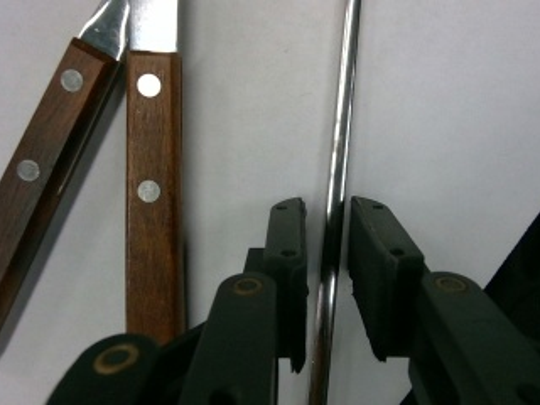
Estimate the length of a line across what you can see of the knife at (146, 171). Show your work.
Actual size ≈ 1.4 cm
Edge pixels: (127, 171), (179, 171)
Apparent size = 179 - 127 = 52 px
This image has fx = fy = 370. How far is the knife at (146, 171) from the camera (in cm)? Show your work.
Distance = focal length * actual size / apparent size = 370 * 1.4 / 52 = 10.0 cm
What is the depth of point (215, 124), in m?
0.11
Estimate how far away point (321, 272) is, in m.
0.10
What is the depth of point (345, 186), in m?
0.11
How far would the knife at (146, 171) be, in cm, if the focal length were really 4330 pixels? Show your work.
Distance = focal length * actual size / apparent size = 4330 * 1.4 / 52 = 116.6 cm
